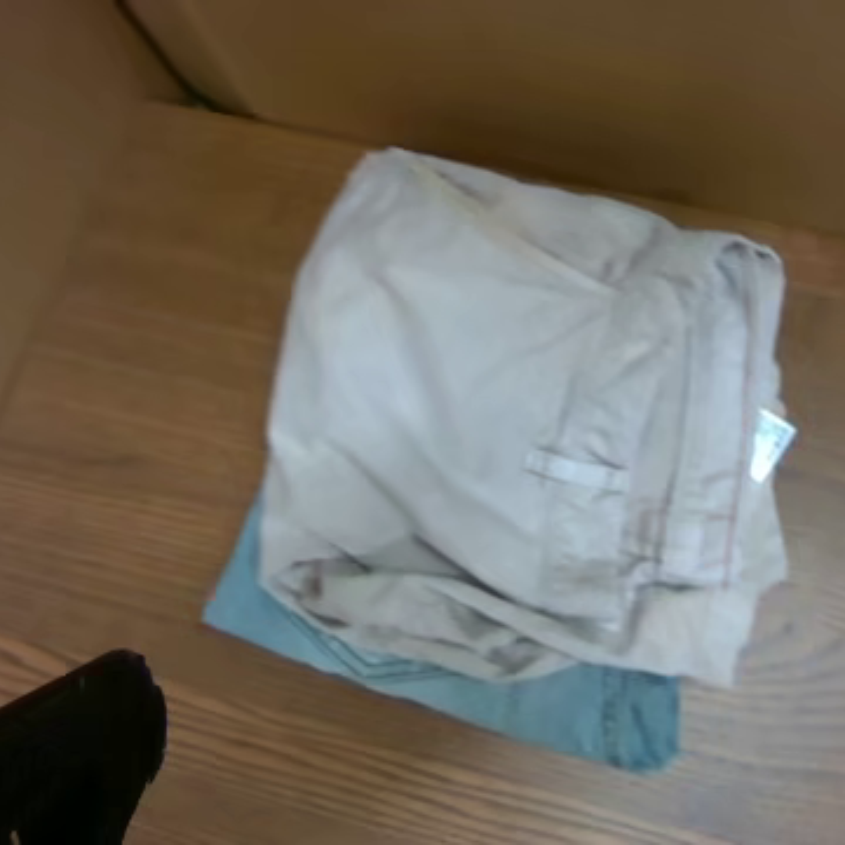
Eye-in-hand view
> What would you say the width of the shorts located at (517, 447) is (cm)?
Around 29.0 cm.
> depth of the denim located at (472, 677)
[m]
Around 0.391 m.
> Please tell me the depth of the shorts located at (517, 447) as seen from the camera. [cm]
Around 40.0 cm.
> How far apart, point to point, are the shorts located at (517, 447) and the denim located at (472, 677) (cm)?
Around 12.0 cm.
